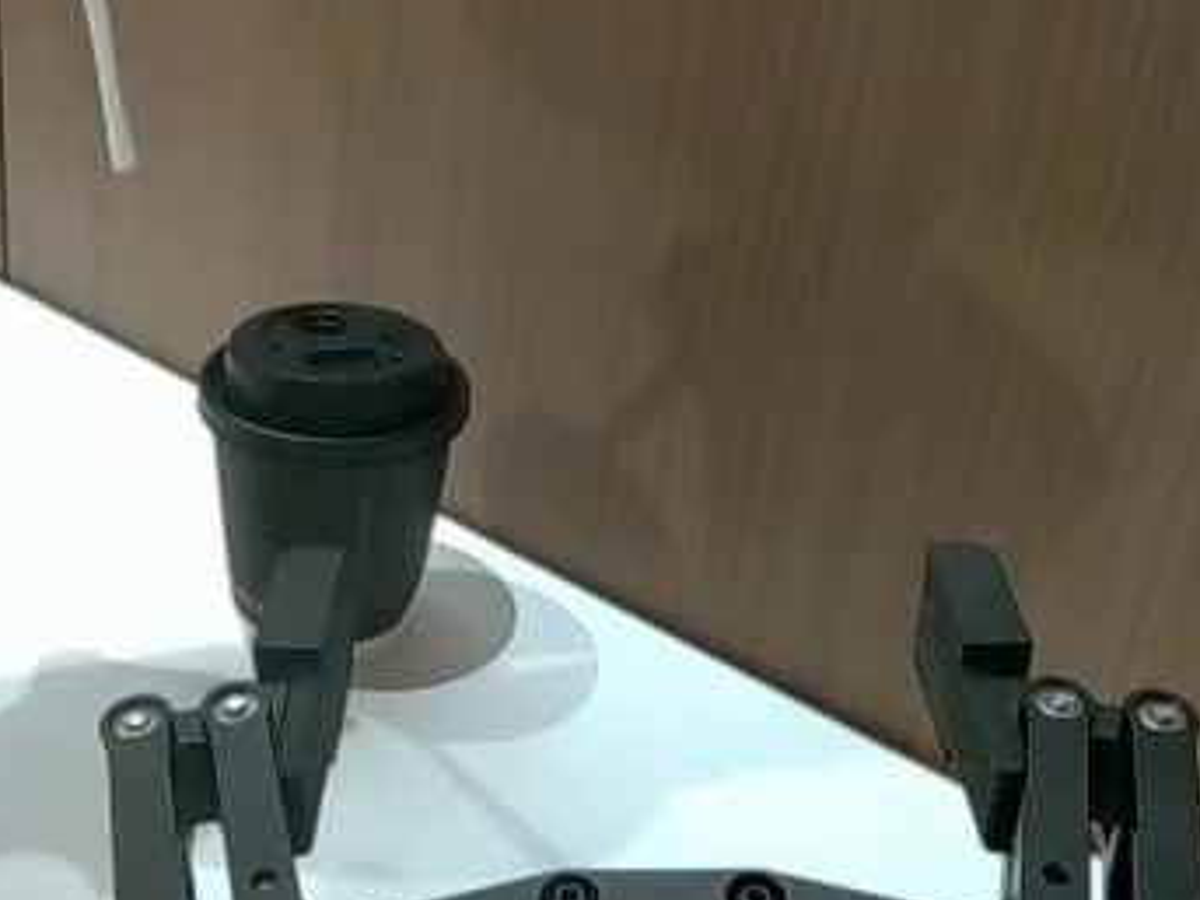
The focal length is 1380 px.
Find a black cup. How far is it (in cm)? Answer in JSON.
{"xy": [337, 404], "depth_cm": 42.3}
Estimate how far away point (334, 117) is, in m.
0.545
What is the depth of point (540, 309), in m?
0.507
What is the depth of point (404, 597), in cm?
46.7
